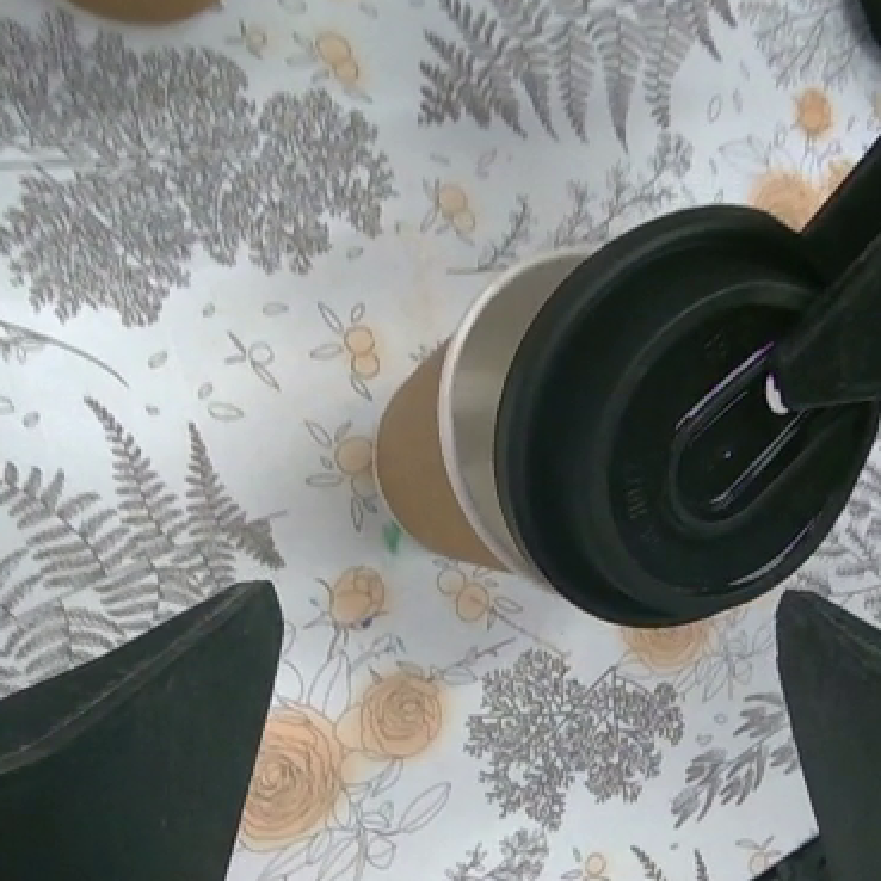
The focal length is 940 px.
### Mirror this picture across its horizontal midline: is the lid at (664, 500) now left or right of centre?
right

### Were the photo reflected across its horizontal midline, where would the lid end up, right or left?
right

